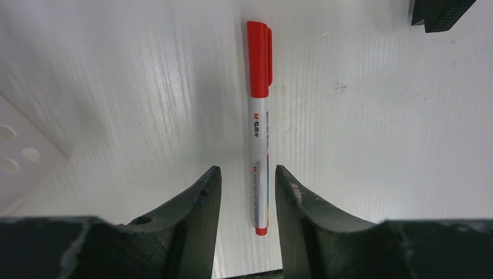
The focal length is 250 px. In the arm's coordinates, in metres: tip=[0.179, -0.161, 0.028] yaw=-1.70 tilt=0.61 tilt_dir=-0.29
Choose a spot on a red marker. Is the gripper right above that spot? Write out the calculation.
Red marker: pixel (259, 32)
Spot straight below the gripper: (243, 159)
Gap right in the image ≈ 0.009 m
Gap up in the image ≈ 0.078 m
Image right, in the arm's axes = (cos(yaw), sin(yaw)) = (cos(-1.70), sin(-1.70)) = (-0.129, -0.992)
Image up, in the arm's axes = (-sin(yaw), cos(yaw)) = (0.992, -0.129)
Move = gap right × image right + gap up × image up = 0.009 × (-0.129, -0.992) + 0.078 × (0.992, -0.129) = (0.076, -0.019) m
Target = tip + move = (0.179, -0.161) + (0.076, -0.019) = (0.255, -0.180) m
Length of the move = √(0.076² + (-0.019)²) = 0.078 m
Lined up (within 0.02 m)? 0.078 ≥ 0.02, so no
